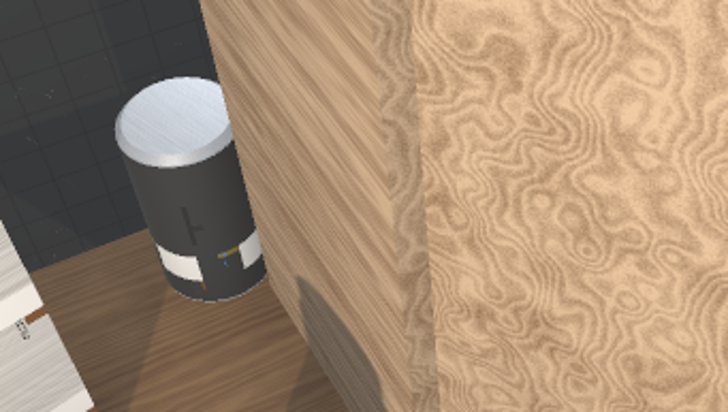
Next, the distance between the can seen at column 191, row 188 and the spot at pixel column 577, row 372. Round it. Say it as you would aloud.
Twenty-seven centimetres.

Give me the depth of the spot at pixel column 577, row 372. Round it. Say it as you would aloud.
Forty-one centimetres.

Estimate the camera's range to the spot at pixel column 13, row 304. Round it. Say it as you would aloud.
Fifty-one centimetres.

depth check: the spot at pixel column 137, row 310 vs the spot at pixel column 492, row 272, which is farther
The spot at pixel column 137, row 310.

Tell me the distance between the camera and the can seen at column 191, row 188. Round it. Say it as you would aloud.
Sixty centimetres.

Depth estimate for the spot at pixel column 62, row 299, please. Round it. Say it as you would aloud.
Sixty-nine centimetres.

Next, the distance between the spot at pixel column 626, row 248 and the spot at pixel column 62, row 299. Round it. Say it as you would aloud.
Forty-three centimetres.

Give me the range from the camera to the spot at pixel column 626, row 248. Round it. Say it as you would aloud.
Thirty-four centimetres.

